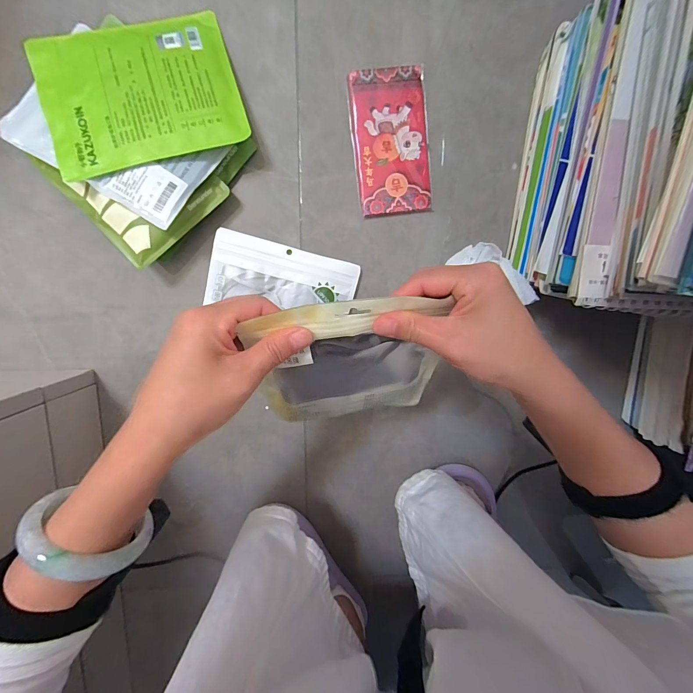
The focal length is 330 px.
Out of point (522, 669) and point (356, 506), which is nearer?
point (522, 669)

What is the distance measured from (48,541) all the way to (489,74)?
0.628m

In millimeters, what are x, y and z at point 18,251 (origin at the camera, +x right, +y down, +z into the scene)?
(-419, -122, 424)

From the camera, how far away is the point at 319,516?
0.507 m

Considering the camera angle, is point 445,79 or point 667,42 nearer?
point 667,42

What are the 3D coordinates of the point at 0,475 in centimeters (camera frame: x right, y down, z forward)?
(-32.8, 12.2, 31.4)

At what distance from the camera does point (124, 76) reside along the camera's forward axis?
37.0 cm

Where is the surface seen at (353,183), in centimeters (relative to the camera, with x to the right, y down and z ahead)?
(0.9, -21.1, 42.9)

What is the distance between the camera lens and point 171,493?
49.5cm

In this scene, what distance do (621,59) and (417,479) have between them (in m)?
0.463

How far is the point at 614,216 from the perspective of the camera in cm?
32.9

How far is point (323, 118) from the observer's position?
0.420m

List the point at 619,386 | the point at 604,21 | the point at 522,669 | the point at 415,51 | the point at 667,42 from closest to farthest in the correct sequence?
the point at 522,669 < the point at 667,42 < the point at 604,21 < the point at 415,51 < the point at 619,386

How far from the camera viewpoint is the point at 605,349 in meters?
0.517

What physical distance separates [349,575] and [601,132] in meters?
0.655

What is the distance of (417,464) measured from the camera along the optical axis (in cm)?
49.8

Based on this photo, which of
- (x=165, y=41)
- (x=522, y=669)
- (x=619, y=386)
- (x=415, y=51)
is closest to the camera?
(x=522, y=669)

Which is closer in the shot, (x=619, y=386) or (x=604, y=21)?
(x=604, y=21)

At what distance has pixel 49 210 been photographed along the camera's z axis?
41.9 centimetres

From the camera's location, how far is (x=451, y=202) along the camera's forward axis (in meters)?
0.443

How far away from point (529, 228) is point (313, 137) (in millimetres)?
296

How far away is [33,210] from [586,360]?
0.813 m

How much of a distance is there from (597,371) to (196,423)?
0.588 metres
